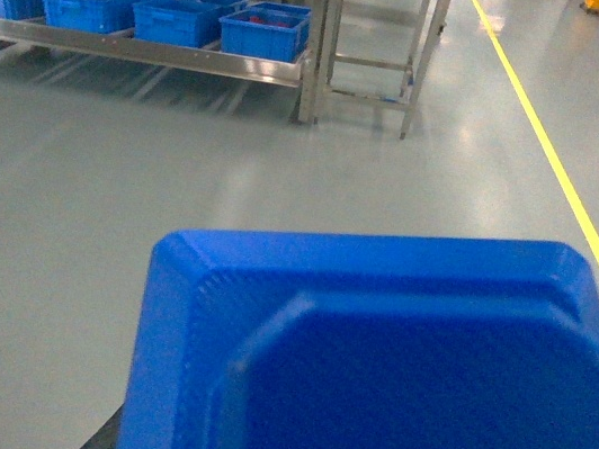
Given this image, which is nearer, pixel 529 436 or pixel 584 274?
pixel 529 436

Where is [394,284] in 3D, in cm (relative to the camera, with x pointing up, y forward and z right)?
(-1.0, 7.7, 1.6)

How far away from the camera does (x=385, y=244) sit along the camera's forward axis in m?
0.09

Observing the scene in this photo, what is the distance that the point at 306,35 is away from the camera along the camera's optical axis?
7.470 feet

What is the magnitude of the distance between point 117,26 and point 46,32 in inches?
12.82

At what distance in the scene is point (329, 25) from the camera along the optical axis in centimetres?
207.6

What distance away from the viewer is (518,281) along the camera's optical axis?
0.08m

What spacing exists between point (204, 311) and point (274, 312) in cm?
1.1

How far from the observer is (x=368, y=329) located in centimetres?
5.8

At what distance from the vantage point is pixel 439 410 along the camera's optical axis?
5.9cm

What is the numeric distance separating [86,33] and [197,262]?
2418 mm

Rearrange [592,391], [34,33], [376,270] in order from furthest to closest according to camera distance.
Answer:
[34,33] → [376,270] → [592,391]

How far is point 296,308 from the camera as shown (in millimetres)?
56

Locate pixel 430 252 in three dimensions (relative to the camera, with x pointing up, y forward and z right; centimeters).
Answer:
(-0.5, 8.4, 2.4)

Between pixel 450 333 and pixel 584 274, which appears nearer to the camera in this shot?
pixel 450 333

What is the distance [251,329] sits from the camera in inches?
2.96

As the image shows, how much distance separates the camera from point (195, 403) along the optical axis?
0.07m

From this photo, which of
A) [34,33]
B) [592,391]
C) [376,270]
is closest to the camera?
[592,391]

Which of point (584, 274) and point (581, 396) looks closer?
point (581, 396)

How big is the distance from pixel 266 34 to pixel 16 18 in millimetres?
1224

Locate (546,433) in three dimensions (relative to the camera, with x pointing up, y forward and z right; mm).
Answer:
(-26, 58, 31)
